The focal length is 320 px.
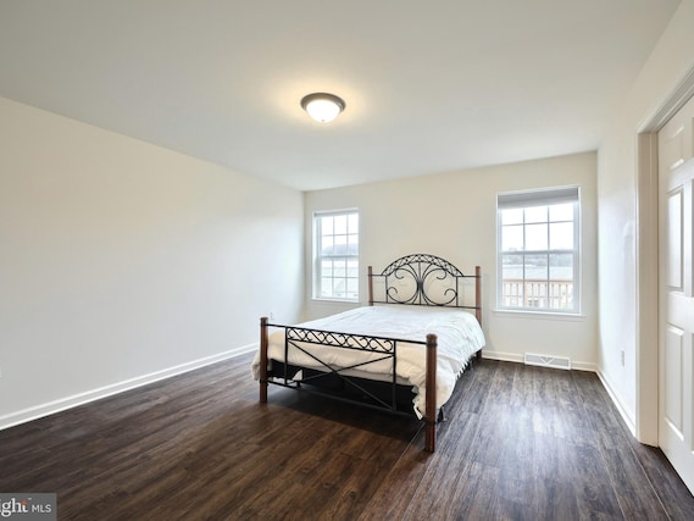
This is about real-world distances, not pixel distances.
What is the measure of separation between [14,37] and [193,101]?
91 centimetres

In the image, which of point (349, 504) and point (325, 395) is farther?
point (325, 395)

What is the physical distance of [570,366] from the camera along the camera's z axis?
134 inches

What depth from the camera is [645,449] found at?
6.22ft

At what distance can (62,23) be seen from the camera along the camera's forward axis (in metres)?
1.70

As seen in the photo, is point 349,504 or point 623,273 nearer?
point 349,504

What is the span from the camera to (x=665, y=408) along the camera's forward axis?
72.1 inches

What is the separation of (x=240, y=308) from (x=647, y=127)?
4.27 meters

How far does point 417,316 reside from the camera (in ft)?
11.3

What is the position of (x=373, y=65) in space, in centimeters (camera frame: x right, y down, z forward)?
(17, -120, 196)

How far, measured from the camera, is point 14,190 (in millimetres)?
2505

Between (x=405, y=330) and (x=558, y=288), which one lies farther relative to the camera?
(x=558, y=288)

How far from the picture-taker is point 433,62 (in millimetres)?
1911

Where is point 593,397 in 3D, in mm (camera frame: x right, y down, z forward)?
(2155, 1190, 2671)

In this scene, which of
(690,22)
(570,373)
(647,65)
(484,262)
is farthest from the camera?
(484,262)

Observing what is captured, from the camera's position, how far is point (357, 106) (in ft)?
8.13

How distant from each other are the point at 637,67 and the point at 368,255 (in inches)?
136

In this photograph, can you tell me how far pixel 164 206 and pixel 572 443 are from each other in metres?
4.07

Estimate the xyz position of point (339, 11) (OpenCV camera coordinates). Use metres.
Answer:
(-0.03, -1.21, 1.55)

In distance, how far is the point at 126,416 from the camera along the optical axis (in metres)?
2.59

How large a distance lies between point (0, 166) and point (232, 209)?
202 centimetres

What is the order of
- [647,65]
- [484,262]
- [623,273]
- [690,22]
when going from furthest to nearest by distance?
[484,262]
[623,273]
[647,65]
[690,22]

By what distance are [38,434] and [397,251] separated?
152 inches
